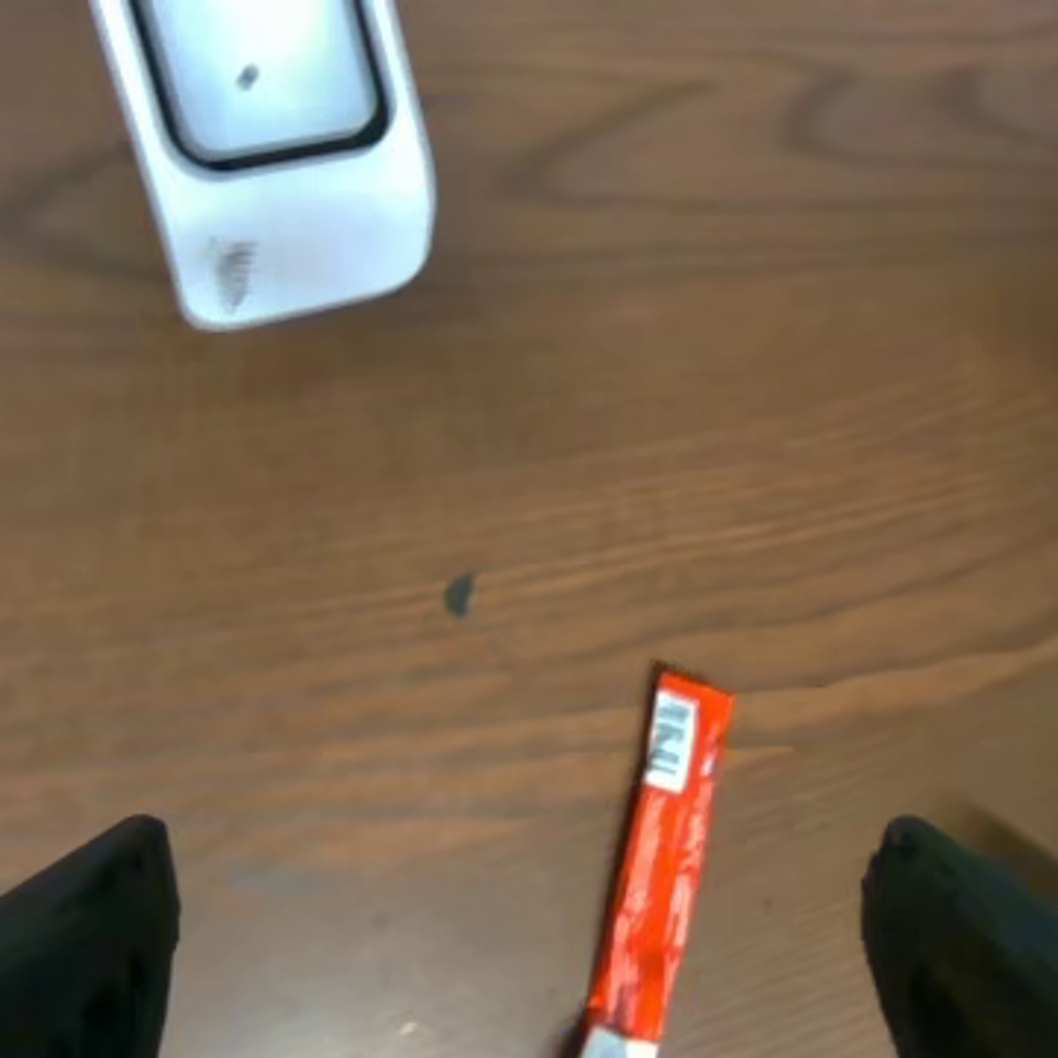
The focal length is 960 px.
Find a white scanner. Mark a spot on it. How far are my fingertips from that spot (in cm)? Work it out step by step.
Where the fingertips would meet: pixel (508, 868), depth ≈ 9.5 cm
White scanner: pixel (265, 83), depth ≈ 29.6 cm
Forward = object depth - fingertip depth = 29.6 - 9.5 = 20.1 cm
Right of the fingertips ≈ -7.8 cm
Down from the fingertips ≈ -17.3 cm
Total distance = sqrt(forward^2 + right^2 + down^2) = sqrt(20.1^2 + (-7.8)^2 + (-17.3)^2) = 27.6 cm
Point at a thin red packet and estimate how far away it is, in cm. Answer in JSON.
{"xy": [692, 715], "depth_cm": 34.9}
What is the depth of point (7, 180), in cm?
34.1
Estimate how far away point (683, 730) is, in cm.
34.6
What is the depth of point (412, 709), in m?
0.334
